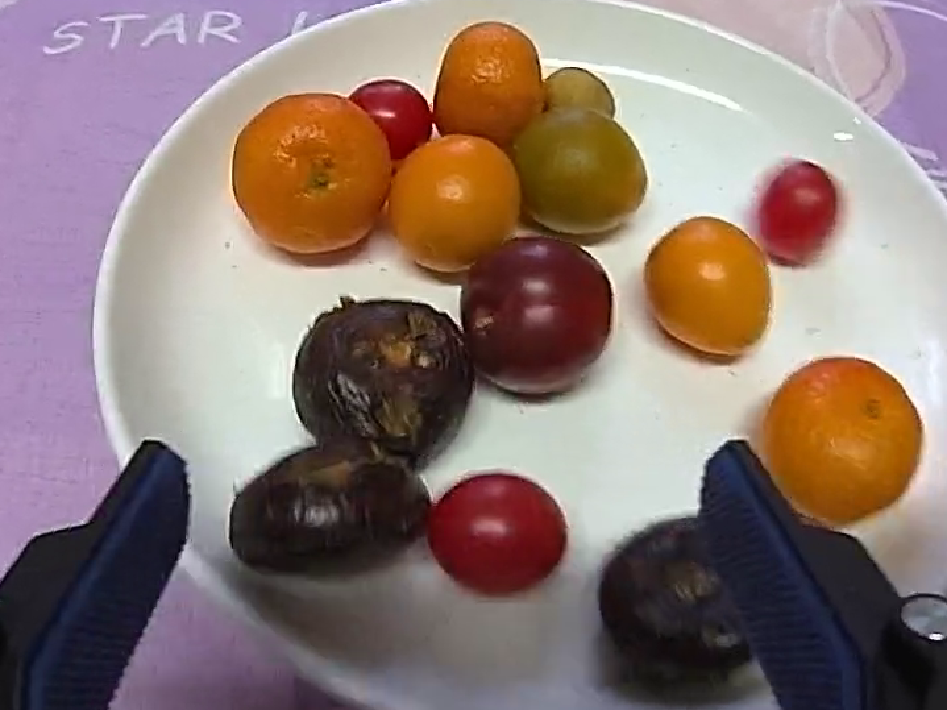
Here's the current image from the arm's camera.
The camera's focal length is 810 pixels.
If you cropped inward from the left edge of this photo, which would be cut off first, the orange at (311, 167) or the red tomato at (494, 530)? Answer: the orange
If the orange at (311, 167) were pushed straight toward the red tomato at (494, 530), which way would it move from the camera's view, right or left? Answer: right
